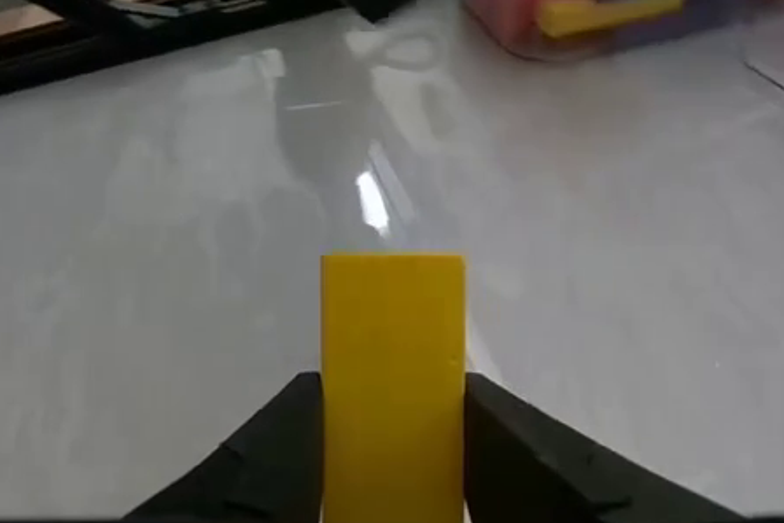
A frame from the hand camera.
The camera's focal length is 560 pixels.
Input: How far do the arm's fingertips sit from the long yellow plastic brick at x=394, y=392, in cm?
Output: The gap is 1.2 centimetres.
